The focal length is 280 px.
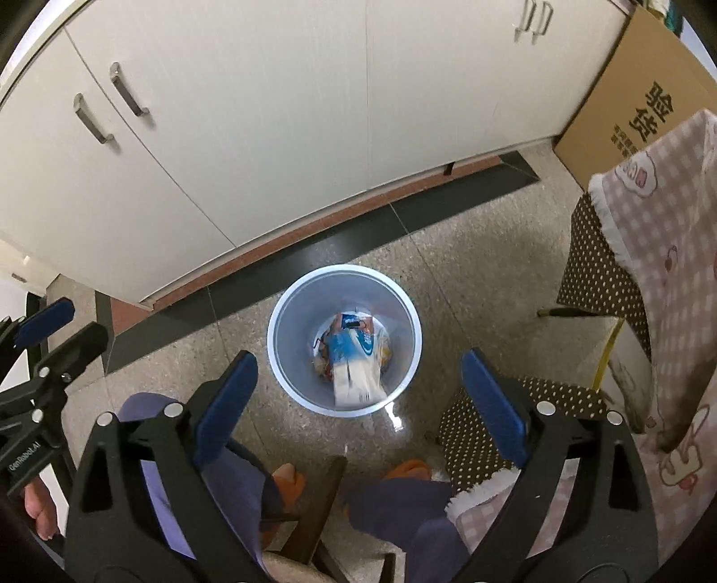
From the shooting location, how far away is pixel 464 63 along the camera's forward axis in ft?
1.32

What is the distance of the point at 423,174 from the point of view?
0.76 m

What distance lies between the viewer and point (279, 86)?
335mm

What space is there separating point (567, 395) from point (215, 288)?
2.729ft

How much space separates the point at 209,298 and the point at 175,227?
286 millimetres

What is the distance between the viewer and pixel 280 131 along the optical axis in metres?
0.42

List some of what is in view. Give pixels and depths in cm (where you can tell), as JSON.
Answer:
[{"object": "pale blue bin", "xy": [287, 295], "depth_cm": 44.3}, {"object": "pink checked cloth", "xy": [663, 224]}, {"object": "dotted cushion", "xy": [475, 426]}]

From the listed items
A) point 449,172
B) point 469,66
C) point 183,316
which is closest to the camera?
point 469,66

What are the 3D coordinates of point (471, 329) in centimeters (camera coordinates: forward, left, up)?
(67.1, -28.9, -13.9)

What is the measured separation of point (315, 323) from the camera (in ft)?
2.04

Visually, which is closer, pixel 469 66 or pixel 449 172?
pixel 469 66

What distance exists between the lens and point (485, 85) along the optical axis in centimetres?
47.8

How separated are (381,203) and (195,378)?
2.426 ft

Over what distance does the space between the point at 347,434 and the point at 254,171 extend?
2.050 ft

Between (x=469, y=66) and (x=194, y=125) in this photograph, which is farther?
(x=469, y=66)

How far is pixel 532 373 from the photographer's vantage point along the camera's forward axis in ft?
2.04

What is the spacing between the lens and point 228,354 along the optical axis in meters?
0.66

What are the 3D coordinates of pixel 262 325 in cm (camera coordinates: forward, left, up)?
(68.9, 25.8, -13.1)
